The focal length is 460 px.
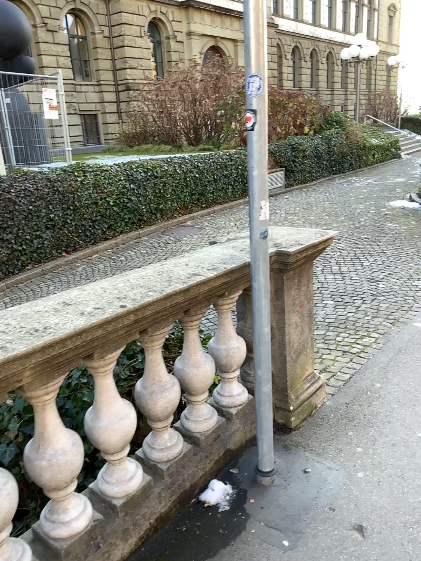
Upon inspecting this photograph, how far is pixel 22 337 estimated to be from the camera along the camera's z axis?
1299mm

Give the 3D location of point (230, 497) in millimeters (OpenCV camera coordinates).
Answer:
(93, 1003, 2082)

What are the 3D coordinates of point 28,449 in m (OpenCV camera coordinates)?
(-0.60, 0.58, 1.53)

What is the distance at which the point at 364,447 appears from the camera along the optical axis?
2428 mm

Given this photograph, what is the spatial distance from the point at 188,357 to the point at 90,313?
770mm

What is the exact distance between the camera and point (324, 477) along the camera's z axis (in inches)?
87.2

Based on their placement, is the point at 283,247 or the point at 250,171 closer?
the point at 250,171

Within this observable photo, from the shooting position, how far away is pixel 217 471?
2.23 m

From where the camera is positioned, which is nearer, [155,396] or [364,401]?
[155,396]

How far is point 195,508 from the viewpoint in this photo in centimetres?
205

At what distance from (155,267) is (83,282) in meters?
0.32

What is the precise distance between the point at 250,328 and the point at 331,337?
1545 mm

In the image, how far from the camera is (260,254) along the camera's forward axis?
2012 millimetres

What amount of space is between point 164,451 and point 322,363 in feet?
5.55

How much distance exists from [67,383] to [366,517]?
1443 millimetres

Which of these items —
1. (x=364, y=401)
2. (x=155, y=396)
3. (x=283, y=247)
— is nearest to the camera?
(x=155, y=396)

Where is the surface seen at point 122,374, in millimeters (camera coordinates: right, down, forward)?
(-365, 423, 1949)

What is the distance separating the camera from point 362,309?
14.5 ft

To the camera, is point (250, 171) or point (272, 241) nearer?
point (250, 171)

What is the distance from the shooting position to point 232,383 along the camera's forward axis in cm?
246

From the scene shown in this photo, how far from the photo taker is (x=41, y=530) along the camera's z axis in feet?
5.33

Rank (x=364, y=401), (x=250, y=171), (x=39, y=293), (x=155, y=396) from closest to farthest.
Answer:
(x=39, y=293) < (x=250, y=171) < (x=155, y=396) < (x=364, y=401)

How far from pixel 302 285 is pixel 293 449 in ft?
2.89
